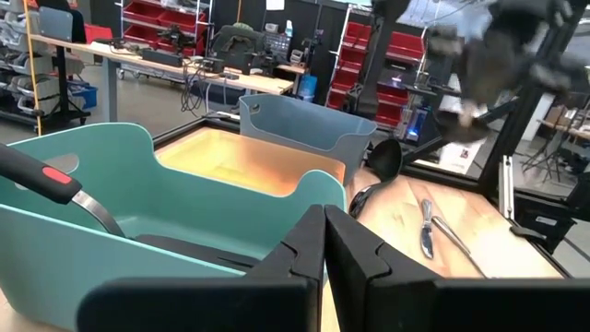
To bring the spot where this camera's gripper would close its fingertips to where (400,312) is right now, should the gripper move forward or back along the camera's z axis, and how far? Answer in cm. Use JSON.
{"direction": "back", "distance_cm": 6.4}

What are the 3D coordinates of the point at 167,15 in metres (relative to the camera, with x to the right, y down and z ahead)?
(-1.517, -1.790, 3.448)

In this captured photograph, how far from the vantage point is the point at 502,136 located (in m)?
0.703

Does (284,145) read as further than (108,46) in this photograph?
No

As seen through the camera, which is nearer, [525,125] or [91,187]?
[91,187]

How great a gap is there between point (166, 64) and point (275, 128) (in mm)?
1774

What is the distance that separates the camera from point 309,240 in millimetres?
76

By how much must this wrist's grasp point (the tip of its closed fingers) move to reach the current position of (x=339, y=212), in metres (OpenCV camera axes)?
(0.004, -0.005, -0.011)

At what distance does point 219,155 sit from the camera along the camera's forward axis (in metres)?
0.576

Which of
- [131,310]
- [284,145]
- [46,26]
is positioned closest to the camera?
[131,310]

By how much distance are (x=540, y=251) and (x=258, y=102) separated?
24.58 inches

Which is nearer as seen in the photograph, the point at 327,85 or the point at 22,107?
the point at 22,107

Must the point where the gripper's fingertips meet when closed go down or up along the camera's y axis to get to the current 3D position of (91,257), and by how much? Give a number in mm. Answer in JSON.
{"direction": "down", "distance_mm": 37}

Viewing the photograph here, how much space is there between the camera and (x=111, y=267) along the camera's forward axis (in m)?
0.187

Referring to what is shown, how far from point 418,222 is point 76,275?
0.493 metres

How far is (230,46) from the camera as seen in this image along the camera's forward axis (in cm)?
281.1

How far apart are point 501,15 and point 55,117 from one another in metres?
3.141

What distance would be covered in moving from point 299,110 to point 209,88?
1953 millimetres

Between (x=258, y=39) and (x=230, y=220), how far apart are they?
8.751 ft

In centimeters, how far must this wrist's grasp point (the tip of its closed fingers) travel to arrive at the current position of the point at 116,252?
14.4

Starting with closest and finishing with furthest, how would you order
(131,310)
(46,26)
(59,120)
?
(131,310) < (46,26) < (59,120)

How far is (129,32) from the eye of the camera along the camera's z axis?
348.8 centimetres

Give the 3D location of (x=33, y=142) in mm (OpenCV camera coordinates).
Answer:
(-230, -23, 257)

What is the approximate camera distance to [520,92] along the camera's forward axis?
0.664 meters

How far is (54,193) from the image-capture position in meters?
0.230

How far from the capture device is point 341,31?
137.46 inches

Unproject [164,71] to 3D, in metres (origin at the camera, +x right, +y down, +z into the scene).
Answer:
(-0.932, -0.682, 2.081)
